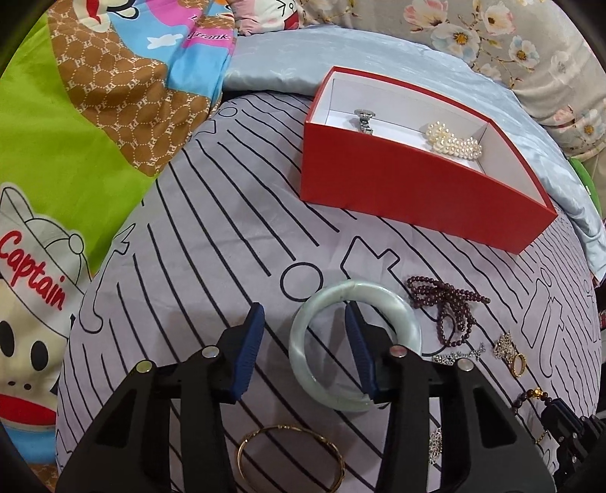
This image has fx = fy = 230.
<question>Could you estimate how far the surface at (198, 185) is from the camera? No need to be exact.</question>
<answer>I'd say 17 centimetres.</answer>
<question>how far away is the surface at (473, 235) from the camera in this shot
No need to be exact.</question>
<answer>16 centimetres.</answer>
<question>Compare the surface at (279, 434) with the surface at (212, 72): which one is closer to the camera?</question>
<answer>Pretty sure it's the surface at (279, 434).</answer>
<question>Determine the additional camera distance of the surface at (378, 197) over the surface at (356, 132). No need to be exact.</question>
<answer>4 centimetres farther.</answer>
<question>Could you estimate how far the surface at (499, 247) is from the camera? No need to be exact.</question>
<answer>Approximately 16 centimetres.</answer>
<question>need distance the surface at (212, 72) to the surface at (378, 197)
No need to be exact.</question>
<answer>They're about 30 centimetres apart.</answer>
